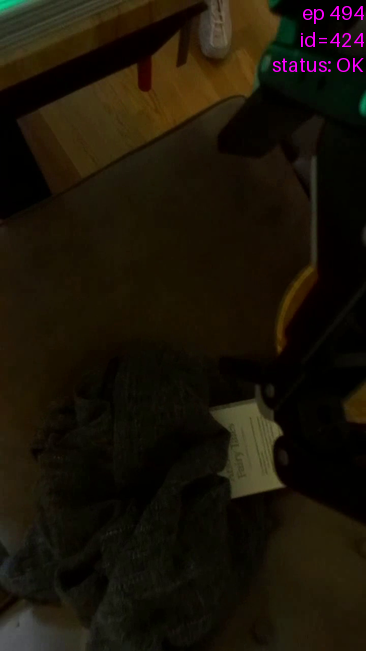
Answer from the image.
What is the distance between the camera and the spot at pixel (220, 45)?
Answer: 1.143 m
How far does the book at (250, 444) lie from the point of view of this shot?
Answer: 0.557 m
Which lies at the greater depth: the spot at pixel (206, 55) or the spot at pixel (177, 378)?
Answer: the spot at pixel (206, 55)
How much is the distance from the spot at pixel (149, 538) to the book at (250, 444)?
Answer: 0.191 m
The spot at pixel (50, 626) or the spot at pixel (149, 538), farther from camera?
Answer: the spot at pixel (50, 626)
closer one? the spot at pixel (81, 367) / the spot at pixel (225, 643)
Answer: the spot at pixel (225, 643)
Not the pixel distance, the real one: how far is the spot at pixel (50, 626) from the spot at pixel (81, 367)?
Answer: 0.428 m
